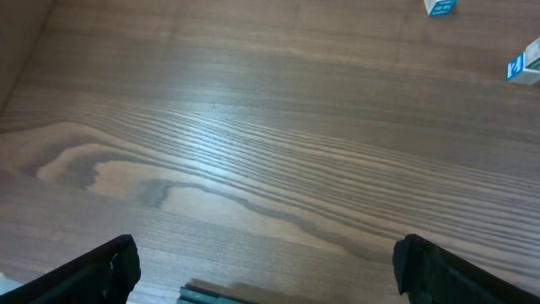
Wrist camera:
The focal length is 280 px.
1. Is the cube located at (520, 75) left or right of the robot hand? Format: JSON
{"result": "right"}
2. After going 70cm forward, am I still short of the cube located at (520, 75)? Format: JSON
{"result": false}
